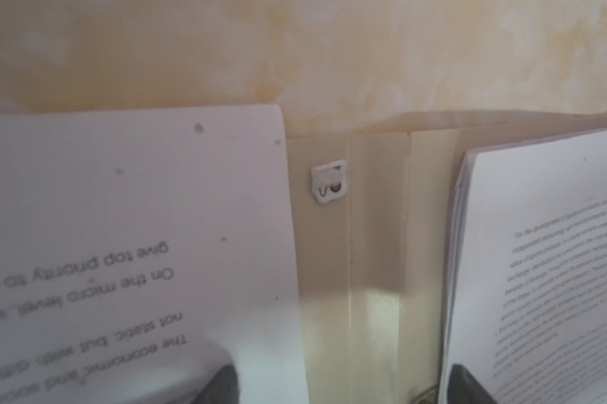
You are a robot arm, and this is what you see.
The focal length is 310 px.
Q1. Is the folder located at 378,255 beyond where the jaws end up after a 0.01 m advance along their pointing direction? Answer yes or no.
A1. yes

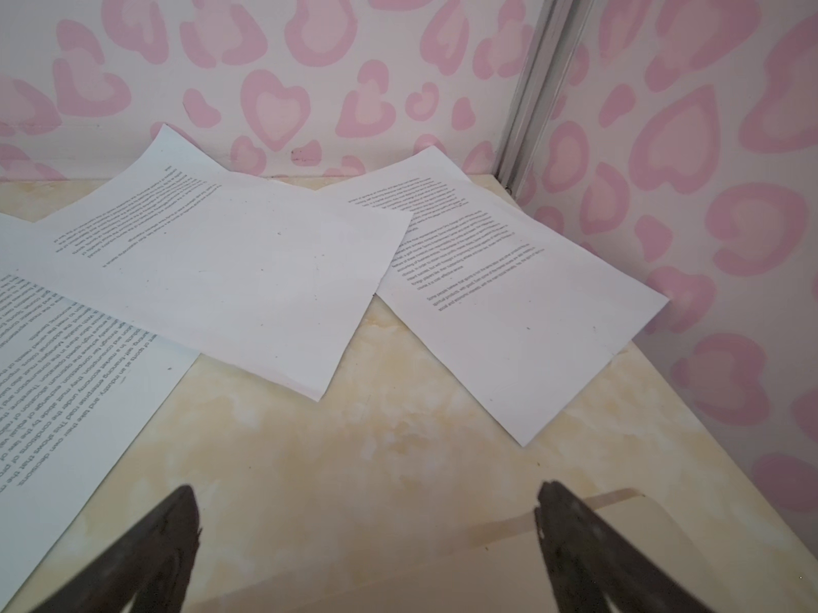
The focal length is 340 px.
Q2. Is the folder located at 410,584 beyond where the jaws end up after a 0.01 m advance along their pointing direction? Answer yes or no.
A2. yes

